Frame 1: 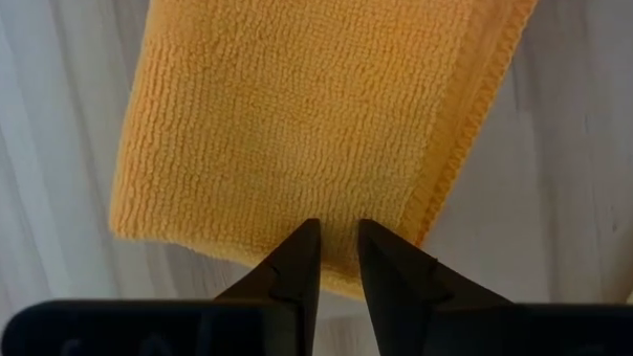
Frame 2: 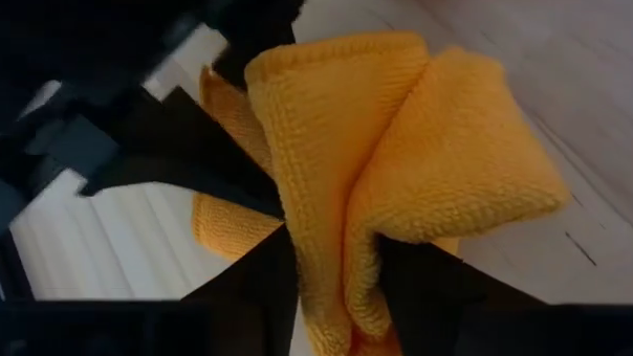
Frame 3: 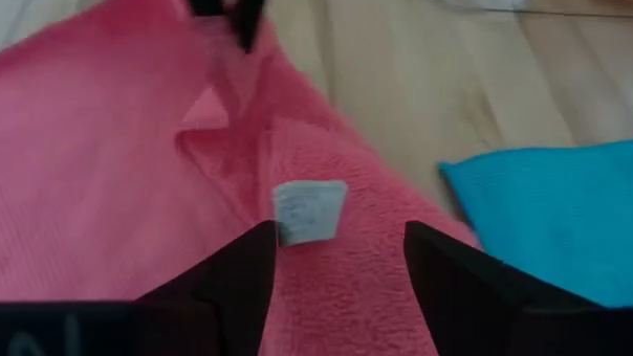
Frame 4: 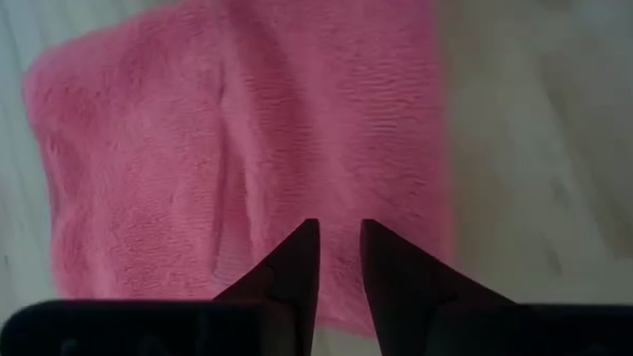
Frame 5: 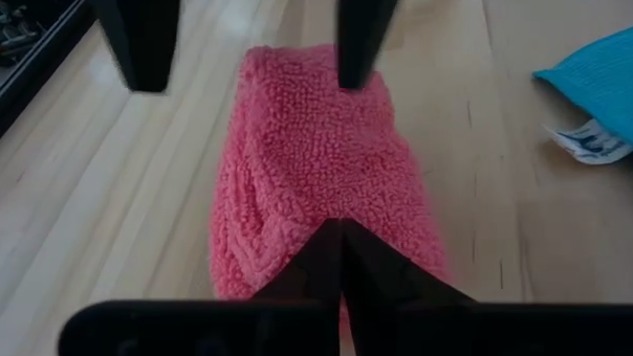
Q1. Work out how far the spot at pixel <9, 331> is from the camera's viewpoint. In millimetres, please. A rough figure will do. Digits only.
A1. 171

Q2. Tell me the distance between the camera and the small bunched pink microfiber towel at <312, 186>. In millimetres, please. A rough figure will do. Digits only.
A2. 118

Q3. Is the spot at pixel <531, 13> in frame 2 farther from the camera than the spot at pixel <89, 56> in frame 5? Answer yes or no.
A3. no

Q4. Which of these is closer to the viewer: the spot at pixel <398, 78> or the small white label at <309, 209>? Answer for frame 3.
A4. small white label at <309, 209>

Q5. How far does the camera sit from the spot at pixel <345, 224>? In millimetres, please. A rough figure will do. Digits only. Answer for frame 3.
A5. 127

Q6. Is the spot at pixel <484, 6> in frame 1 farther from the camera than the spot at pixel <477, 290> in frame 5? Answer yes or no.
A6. no

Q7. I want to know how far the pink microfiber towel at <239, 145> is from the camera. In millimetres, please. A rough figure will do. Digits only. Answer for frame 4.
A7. 151

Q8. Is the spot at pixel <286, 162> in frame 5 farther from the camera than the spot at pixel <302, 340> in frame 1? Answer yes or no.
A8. yes

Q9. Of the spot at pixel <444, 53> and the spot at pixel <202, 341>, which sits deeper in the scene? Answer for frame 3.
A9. spot at pixel <444, 53>

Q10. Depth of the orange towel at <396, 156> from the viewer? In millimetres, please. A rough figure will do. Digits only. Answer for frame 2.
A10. 94

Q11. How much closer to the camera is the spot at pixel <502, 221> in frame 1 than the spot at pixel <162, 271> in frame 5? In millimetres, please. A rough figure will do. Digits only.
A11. 48

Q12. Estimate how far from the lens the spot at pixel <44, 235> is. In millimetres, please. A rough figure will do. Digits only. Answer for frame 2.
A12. 296

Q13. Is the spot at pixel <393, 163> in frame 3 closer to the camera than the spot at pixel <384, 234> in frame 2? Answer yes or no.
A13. no

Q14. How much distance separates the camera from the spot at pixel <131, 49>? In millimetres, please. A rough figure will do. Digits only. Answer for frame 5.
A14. 90

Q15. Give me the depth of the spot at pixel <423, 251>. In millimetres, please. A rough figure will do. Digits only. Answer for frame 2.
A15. 80

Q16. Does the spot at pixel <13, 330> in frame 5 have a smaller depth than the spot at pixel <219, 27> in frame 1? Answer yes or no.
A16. no

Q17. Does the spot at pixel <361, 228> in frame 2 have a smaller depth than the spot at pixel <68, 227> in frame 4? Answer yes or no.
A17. yes

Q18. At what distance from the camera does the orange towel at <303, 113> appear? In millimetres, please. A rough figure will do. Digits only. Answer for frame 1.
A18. 105

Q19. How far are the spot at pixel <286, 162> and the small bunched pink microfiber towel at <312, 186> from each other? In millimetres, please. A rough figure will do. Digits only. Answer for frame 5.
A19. 13

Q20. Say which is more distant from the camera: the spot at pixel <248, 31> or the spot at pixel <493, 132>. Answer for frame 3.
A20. spot at pixel <493, 132>

